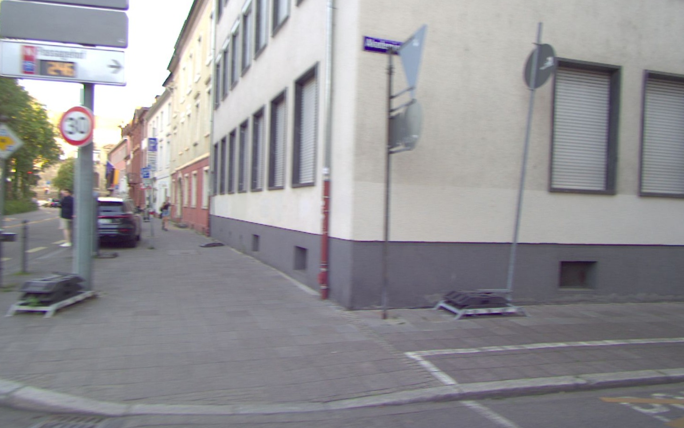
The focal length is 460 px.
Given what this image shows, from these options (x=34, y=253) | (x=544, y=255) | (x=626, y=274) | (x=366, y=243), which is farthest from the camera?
(x=34, y=253)

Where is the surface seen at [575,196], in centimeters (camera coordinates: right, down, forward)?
(379, -28, 786)

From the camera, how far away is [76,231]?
13.6 m

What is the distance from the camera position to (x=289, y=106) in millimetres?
9186

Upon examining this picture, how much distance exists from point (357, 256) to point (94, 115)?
4.36 m

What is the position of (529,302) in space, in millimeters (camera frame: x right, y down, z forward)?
(2822, 1286, 7261)

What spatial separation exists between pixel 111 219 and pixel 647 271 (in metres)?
13.6

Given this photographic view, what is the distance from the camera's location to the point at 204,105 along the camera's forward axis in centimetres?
2130

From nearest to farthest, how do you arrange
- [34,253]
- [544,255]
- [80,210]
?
[544,255] → [34,253] → [80,210]

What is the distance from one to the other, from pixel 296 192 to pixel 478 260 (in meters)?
3.43

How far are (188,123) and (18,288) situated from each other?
20165mm

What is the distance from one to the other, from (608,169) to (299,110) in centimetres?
550

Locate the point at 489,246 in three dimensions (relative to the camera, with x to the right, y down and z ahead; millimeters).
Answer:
(2247, 484, 7309)

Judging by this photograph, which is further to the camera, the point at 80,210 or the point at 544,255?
the point at 80,210

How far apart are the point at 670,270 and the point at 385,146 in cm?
596

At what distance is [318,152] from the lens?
304 inches

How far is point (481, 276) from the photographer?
726 centimetres

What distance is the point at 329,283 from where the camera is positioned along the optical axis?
7.14 metres

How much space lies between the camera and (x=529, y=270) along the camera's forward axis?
7.58m

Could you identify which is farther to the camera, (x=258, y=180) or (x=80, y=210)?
(x=80, y=210)

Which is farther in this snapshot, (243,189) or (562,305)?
(243,189)

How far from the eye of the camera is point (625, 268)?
823 cm

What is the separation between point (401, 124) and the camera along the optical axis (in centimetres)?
593
